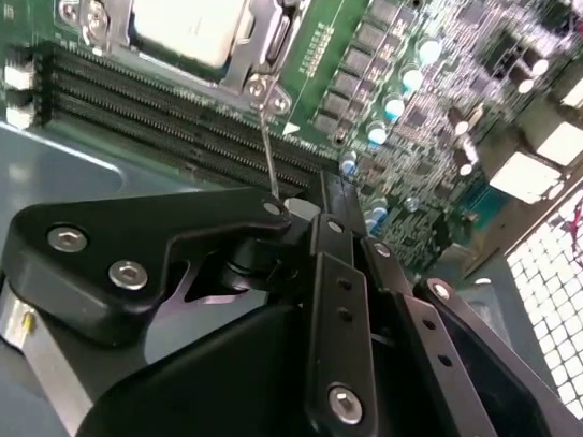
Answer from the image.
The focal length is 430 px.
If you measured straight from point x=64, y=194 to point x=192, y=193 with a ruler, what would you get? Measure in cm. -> 12.0 centimetres
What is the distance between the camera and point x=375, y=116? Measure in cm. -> 19.3 centimetres
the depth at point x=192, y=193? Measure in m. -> 0.105 metres
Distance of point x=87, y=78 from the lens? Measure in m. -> 0.194 metres
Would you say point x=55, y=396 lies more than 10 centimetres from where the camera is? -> No
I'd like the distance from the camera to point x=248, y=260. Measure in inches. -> 4.4 inches
